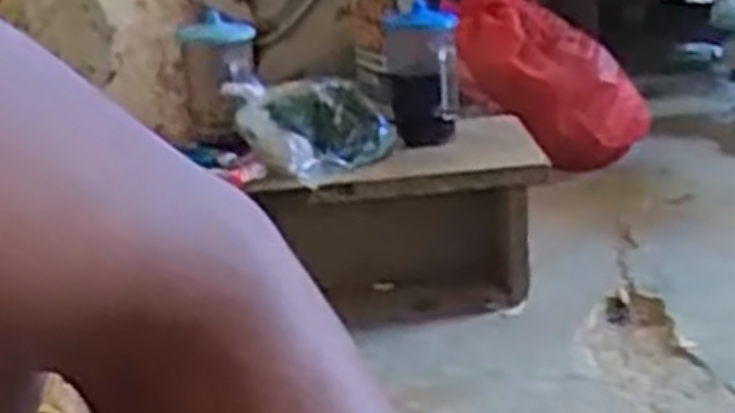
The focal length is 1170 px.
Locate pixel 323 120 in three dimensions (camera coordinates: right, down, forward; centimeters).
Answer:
(-4.3, -8.6, 118.4)

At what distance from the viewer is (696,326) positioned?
3.676ft

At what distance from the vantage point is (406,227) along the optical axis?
3.994 ft

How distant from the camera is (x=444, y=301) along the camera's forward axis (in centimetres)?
125.3

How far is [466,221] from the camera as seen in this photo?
1189 millimetres

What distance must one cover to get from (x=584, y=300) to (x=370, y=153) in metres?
0.27

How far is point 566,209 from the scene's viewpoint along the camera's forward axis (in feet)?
4.53

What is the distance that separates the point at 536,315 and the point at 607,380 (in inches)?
5.93

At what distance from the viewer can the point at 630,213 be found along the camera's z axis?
1345 mm

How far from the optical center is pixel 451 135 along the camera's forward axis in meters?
1.26

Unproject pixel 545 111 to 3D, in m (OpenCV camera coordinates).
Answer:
(0.235, -0.126, 1.526)

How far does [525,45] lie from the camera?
5.044ft

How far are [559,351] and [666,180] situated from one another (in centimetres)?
43.9

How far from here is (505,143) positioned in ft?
4.06

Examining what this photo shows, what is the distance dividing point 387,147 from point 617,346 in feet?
0.98

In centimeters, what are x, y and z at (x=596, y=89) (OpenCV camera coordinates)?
(29.9, -15.3, 150.5)
